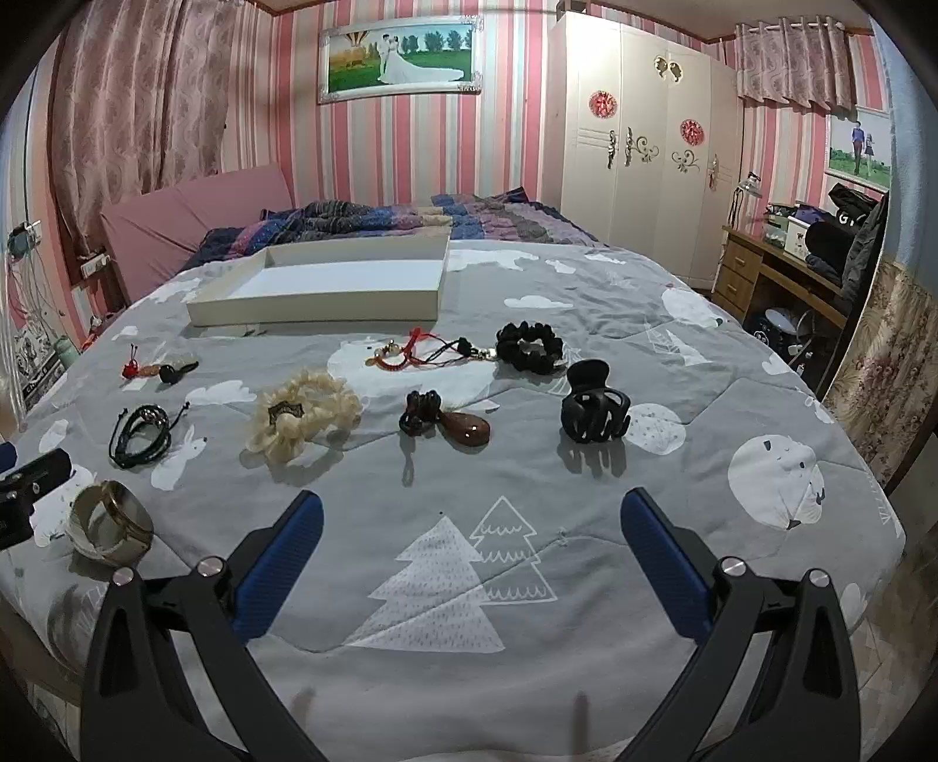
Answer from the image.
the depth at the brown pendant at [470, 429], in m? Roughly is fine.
0.23
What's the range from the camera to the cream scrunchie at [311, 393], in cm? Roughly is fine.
24
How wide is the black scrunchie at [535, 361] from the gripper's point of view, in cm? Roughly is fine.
6
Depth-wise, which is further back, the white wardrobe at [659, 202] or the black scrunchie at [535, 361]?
white wardrobe
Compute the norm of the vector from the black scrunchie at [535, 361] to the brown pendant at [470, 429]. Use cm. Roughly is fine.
10
